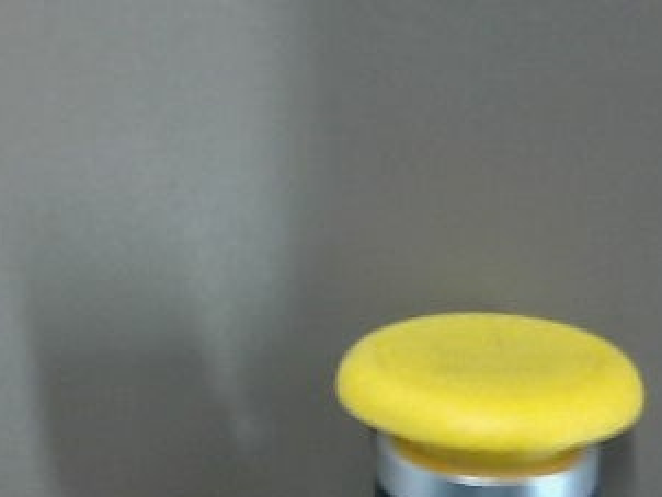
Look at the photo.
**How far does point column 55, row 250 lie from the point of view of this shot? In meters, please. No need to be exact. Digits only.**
0.15

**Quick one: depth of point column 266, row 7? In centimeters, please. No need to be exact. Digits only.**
15

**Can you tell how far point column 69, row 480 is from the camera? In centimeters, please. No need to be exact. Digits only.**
16

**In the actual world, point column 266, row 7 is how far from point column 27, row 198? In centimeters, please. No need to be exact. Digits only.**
4

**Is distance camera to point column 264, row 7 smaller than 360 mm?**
yes

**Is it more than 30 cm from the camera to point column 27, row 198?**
no

